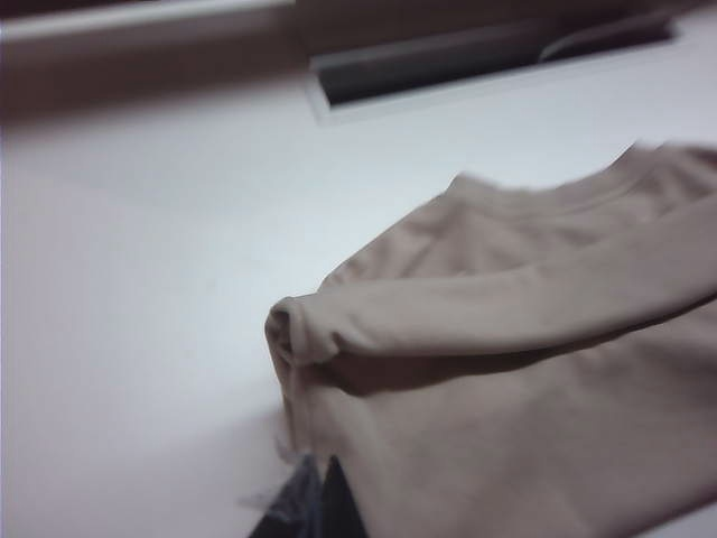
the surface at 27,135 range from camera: 379mm
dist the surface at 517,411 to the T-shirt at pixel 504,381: 19mm
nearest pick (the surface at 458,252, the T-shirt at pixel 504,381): the T-shirt at pixel 504,381
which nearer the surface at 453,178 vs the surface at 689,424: the surface at 689,424
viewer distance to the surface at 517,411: 295mm
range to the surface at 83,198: 357mm
